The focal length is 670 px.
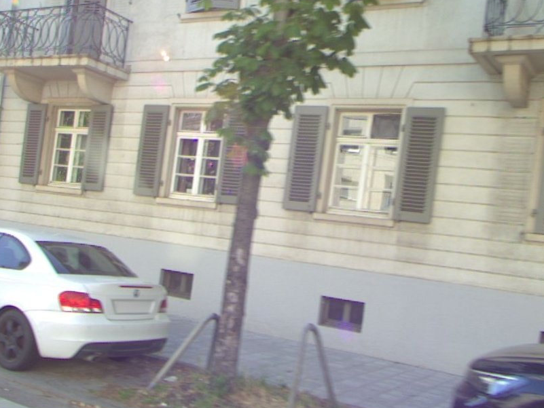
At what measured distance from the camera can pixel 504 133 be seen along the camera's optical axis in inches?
379

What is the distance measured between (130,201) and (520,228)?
7.15m

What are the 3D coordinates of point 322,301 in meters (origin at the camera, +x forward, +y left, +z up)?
(10.72, -0.82, -1.52)

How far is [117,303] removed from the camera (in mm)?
6803

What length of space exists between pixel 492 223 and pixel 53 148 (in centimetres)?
928

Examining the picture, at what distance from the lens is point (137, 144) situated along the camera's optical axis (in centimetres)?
1302

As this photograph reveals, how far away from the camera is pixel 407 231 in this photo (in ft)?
33.3

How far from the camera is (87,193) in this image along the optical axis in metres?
13.5

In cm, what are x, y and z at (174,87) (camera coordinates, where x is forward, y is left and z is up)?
(1275, 183, 210)

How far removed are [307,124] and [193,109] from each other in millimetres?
2556

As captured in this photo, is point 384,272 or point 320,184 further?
point 320,184

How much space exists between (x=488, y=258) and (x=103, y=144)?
303 inches

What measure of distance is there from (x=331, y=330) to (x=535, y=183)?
3.67 m

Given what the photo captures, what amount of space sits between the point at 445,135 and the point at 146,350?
5.51 meters

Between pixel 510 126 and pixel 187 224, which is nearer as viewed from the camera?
pixel 510 126

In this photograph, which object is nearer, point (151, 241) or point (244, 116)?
point (244, 116)

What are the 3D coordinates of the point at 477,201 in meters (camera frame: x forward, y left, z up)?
(9.69, -2.95, 0.03)

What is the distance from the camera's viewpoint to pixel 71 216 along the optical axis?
13.7 m

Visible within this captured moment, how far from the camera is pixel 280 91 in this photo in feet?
19.1

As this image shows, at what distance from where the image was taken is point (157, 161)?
1260 cm

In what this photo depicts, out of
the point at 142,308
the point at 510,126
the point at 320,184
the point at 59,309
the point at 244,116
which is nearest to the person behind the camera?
the point at 244,116

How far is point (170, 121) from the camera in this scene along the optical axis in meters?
12.7

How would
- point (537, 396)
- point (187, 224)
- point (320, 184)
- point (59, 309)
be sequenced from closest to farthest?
point (537, 396)
point (59, 309)
point (320, 184)
point (187, 224)
